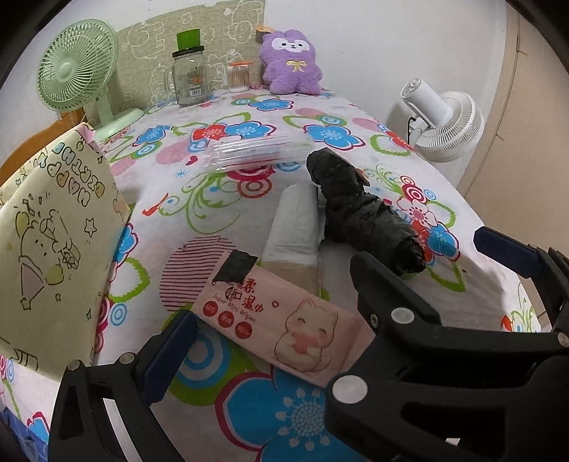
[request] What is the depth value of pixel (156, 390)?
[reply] 59mm
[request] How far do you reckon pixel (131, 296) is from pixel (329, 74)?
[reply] 704mm
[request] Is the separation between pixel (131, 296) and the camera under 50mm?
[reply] Nope
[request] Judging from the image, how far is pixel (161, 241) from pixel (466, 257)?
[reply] 246mm
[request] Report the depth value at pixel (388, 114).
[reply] 664mm
